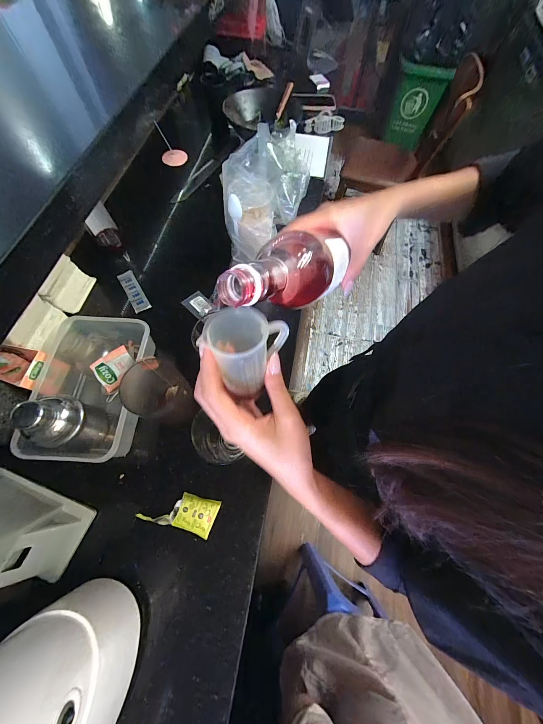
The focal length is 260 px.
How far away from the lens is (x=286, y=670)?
2.071 feet

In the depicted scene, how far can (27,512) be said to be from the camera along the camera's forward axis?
36.5 centimetres

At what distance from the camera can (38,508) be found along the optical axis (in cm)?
39.0

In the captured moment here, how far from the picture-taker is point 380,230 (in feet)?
0.994

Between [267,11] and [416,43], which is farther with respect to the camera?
[416,43]

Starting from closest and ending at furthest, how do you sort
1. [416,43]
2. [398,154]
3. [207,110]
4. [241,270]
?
[241,270]
[207,110]
[398,154]
[416,43]

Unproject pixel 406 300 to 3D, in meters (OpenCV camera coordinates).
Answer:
(0.868, -0.395, 1.664)

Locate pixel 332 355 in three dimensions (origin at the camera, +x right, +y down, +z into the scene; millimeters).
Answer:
(349, -35, 1488)

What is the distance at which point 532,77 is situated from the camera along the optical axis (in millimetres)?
1318

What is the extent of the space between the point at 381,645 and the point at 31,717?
2.144 ft

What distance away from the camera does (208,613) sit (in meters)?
0.388

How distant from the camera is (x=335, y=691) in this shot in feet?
1.590

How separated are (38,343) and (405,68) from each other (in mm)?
2675

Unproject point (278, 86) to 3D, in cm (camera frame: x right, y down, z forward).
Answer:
(2.9, -115.2, 108.4)

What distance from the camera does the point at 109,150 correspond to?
712 millimetres

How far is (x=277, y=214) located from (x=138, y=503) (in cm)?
71.1

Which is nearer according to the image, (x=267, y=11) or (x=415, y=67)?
(x=267, y=11)

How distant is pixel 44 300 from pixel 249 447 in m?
0.556

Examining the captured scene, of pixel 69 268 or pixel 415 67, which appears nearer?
pixel 69 268

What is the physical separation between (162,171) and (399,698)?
130.2cm

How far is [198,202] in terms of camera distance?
741mm

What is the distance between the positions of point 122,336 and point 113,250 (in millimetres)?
286

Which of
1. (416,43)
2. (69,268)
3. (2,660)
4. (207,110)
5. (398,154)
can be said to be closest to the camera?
(2,660)
